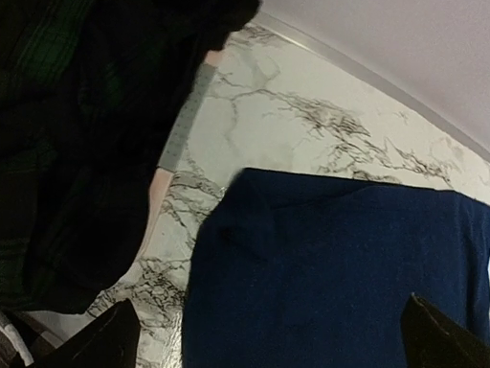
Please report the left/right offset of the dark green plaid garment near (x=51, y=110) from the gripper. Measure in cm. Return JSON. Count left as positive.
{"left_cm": 15.1}
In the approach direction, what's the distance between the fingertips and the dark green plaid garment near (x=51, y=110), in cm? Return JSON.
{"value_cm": 12.1}
